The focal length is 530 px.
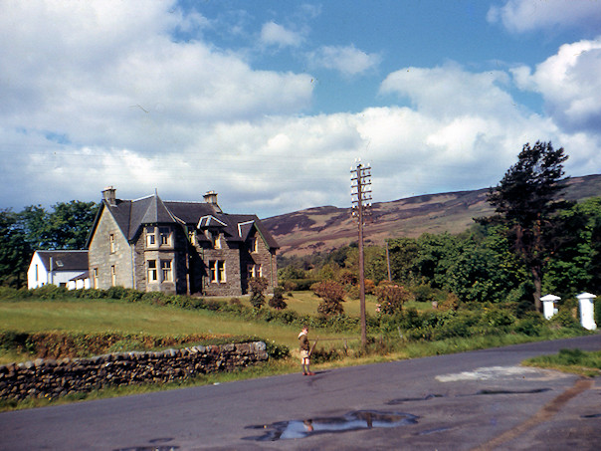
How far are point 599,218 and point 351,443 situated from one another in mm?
58833

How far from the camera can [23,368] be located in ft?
54.1

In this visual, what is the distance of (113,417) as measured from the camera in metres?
12.7

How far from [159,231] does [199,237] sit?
5.54m

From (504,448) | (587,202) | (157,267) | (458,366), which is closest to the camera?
(504,448)

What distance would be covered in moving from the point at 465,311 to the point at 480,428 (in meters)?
45.4

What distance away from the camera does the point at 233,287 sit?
187ft

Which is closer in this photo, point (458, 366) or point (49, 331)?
point (458, 366)

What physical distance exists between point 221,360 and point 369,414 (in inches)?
428

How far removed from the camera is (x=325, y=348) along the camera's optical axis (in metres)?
26.0

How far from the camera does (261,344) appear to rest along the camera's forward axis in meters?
22.6

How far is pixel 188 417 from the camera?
12132 millimetres

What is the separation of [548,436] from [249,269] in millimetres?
52177

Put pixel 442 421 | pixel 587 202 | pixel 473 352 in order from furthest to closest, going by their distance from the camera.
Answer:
pixel 587 202, pixel 473 352, pixel 442 421

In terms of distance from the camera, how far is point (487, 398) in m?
12.5

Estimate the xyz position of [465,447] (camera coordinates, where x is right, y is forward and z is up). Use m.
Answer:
(2.58, 8.32, -3.48)

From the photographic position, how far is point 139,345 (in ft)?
72.0

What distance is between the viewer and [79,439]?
33.9ft

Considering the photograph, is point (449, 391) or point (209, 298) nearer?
point (449, 391)

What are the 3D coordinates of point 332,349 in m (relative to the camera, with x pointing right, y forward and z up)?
(1.56, 25.64, -6.04)

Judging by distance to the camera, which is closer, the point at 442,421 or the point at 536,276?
the point at 442,421

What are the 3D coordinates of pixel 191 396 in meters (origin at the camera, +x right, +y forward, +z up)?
(-3.30, 15.90, -5.18)

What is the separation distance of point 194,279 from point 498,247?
127 ft
